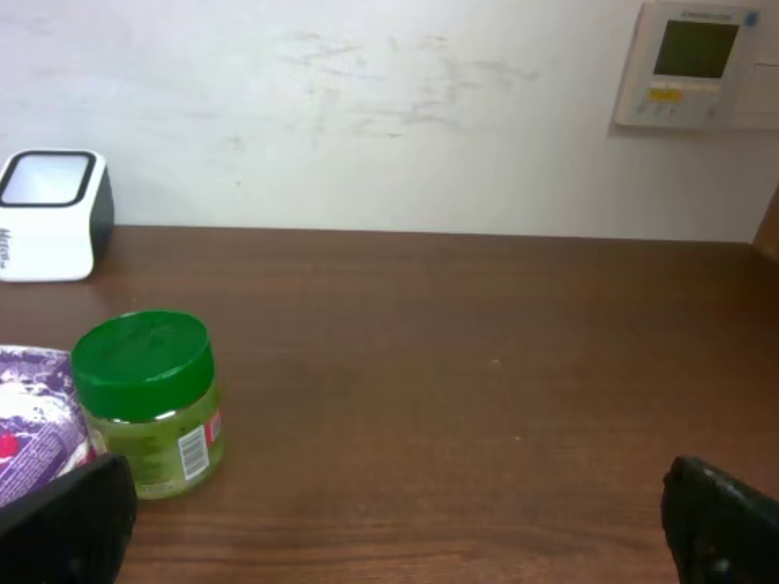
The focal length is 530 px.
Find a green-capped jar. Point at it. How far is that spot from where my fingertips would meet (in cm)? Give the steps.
Where the fingertips would meet: at (391, 483), depth ≈ 9.5 cm
Green-capped jar: at (143, 357), depth ≈ 25.9 cm
Ahead = object depth − fingertip depth = 25.9 − 9.5 = 16.4 cm
Right of the fingertips ≈ -12.3 cm
Down from the fingertips ≈ -0.1 cm
Straight-line distance = √(ahead² + right² + down²) = √(16.4² + (-12.3)² + (-0.1)²) = 20.5 cm
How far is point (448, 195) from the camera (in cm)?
63.0
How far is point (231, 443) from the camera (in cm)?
32.4
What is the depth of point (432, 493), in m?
0.30
